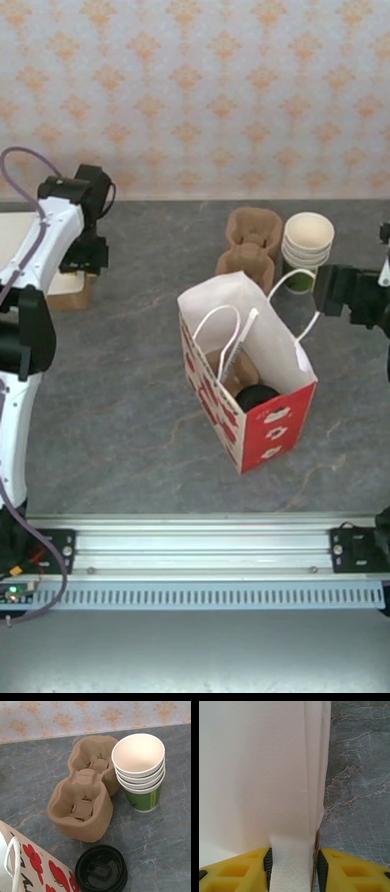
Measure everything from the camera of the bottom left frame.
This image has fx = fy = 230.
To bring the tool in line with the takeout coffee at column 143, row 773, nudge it right.
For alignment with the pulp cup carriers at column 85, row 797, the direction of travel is left.
